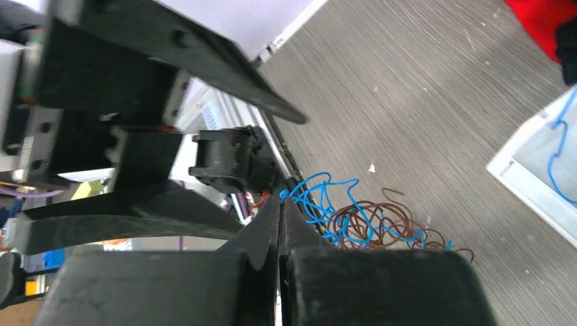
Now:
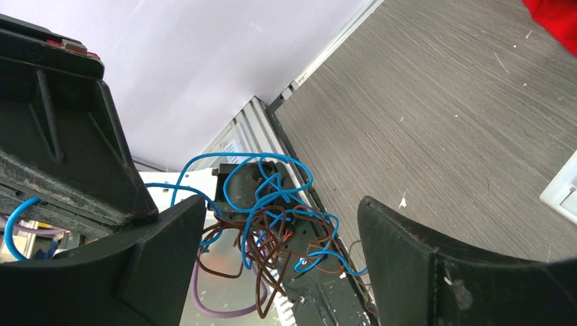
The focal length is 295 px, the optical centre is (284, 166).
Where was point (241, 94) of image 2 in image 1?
hidden
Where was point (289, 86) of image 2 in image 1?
[267, 47]
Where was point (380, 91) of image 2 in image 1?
[357, 59]
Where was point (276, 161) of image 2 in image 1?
[254, 125]
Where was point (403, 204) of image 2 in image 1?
[371, 170]
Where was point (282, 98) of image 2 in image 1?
[260, 59]
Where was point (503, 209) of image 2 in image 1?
[457, 177]
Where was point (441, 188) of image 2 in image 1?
[406, 156]
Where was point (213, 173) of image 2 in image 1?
[193, 140]
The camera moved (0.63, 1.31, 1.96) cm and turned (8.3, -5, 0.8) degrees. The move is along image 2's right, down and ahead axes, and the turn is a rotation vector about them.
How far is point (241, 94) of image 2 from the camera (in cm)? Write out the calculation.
Match in image 1: hidden, so can't triangulate
Estimated depth ≈ 66.3 cm
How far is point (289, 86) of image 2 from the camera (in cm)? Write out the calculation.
Match in image 1: (267, 47)
Lens distortion: small
Corrected for the turn = (267, 47) rotated by (-8.3, 5, -0.8) degrees = (292, 94)
Disparity in y = 94 − 86 = 8 px, too small to triangulate
Estimated depth ≈ 63.9 cm
